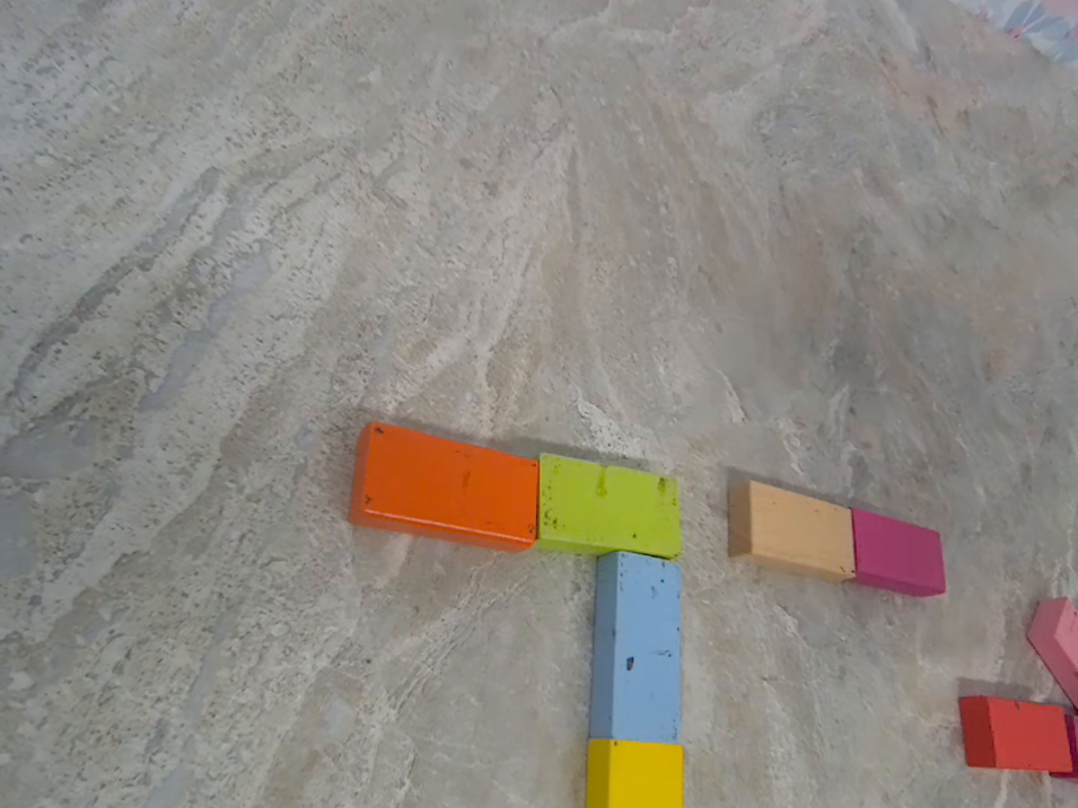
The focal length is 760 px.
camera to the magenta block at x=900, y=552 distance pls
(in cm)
The depth is 34.1cm.
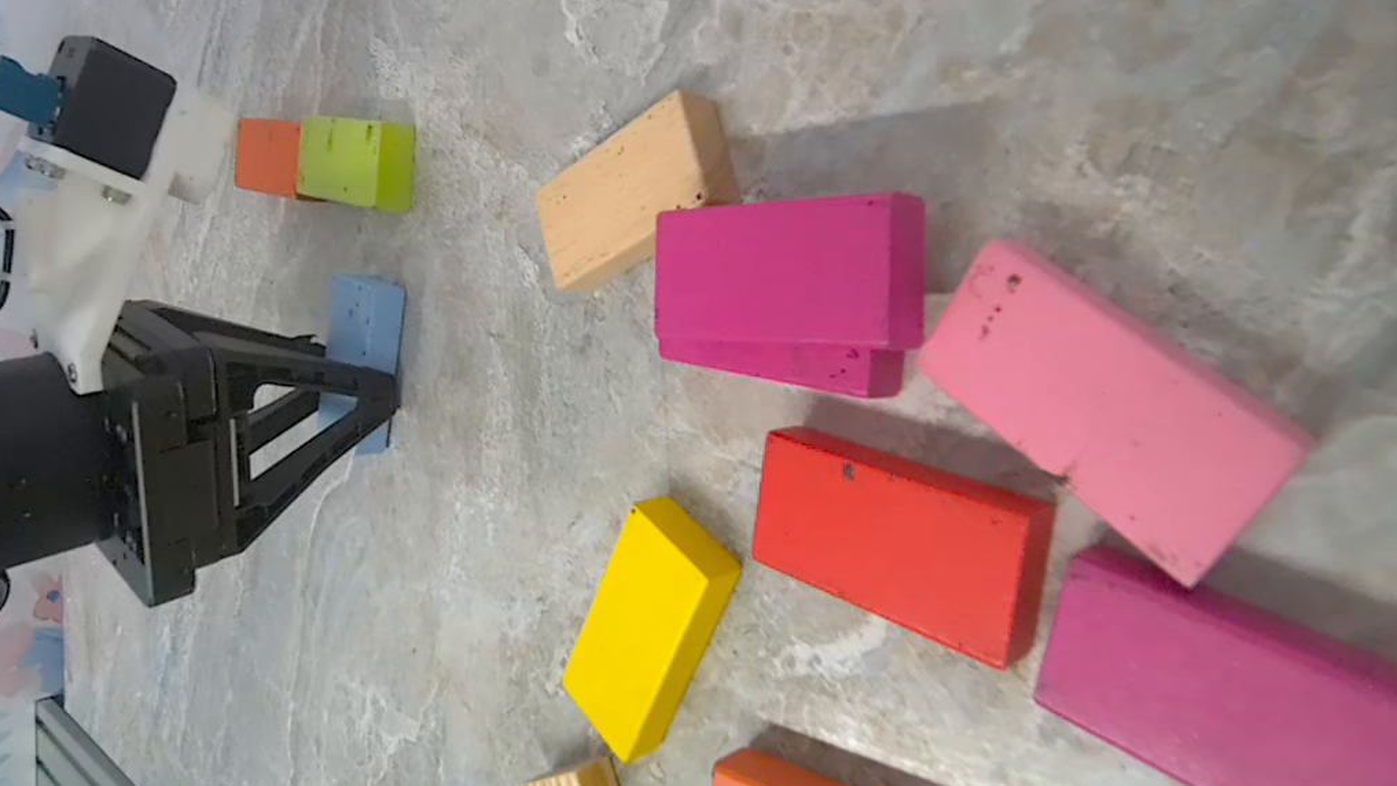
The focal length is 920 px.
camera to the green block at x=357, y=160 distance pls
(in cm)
The depth is 34.2cm.
